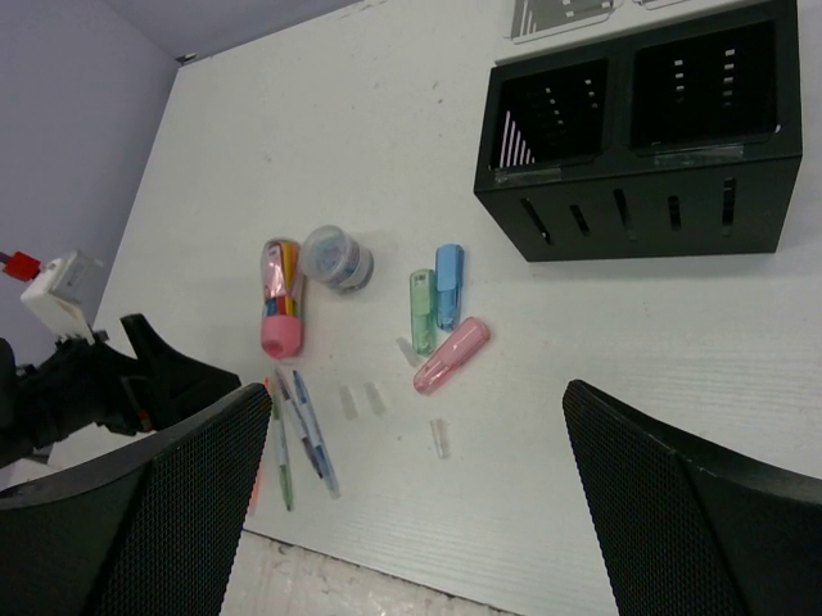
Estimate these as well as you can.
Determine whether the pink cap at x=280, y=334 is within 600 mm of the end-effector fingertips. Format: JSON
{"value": true}
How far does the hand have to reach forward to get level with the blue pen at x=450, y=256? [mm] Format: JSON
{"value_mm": 273}
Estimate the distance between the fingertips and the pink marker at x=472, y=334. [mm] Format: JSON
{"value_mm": 303}
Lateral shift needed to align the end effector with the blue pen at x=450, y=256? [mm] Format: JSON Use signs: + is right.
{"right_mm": 29}
